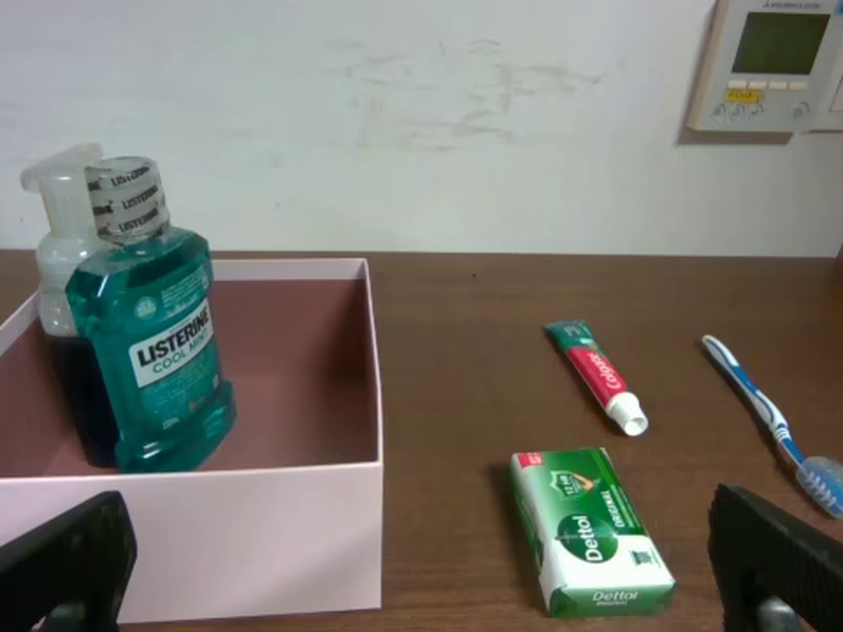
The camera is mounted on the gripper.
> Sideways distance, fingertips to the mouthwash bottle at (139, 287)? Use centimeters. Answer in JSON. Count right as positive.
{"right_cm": -12.4}
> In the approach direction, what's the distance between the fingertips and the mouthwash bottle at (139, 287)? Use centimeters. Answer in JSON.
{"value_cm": 17.1}
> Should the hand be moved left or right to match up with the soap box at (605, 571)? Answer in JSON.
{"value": "right"}
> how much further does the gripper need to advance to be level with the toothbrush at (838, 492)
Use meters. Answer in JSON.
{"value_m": 0.179}
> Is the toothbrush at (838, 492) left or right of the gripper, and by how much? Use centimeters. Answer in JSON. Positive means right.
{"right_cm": 24.4}
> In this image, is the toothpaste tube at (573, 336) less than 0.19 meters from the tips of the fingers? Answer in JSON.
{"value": false}
